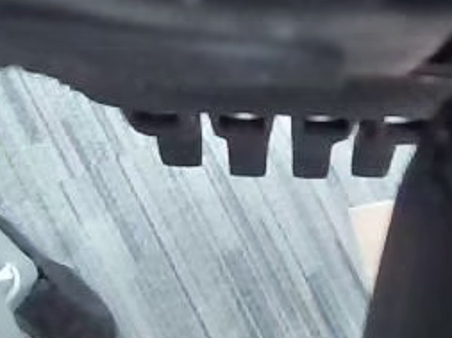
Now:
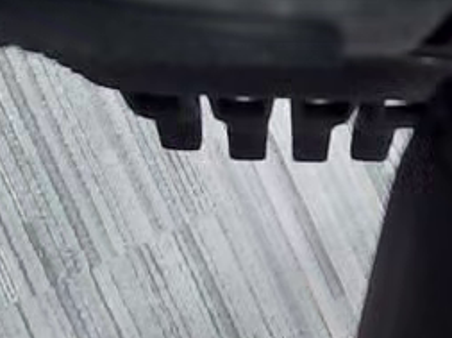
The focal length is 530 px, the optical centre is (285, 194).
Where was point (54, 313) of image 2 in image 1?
[90, 192]
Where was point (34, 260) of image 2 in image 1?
[71, 149]
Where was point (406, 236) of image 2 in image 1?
on the gripper
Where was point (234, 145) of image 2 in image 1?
on the gripper
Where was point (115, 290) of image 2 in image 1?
[138, 174]
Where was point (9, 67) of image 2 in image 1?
out of view
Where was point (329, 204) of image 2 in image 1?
hidden
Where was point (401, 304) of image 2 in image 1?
on the gripper
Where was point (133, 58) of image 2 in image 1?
on the gripper
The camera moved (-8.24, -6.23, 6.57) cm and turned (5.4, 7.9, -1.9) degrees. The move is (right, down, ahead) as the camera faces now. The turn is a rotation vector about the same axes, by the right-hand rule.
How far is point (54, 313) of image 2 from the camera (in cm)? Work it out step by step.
In image 1: (90, 192)
Lens distortion: small
With the camera's turn undone = (90, 192) rotated by (-5.4, -7.9, 1.9) degrees = (0, 235)
Parallax in y = 235 − 313 = -78 px
Pixels from centre = 235 − 194 = 41 px
Depth = (focal length × move down − pixels from centre × move ahead) ÷ parallax = (530 × (-6.23) − 41 × 6.57) ÷ (-78) = (-3301.9 − 269.37) ÷ (-78) = -3571.27 ÷ (-78) = 45.8 cm
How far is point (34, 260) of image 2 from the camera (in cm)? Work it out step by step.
In image 1: (71, 149)
Lens distortion: small
With the camera's turn undone = (71, 149) rotated by (-5.4, -7.9, 1.9) degrees = (-18, 189)
Parallax in y = 189 − 260 = -71 px
Pixels from centre = 189 − 194 = -5 px
Depth = (focal length × move down − pixels from centre × move ahead) ÷ parallax = (530 × (-6.23) − (-5) × 6.57) ÷ (-71) = (-3301.9 − (-32.85)) ÷ (-71) = -3269.05 ÷ (-71) = 46.0 cm
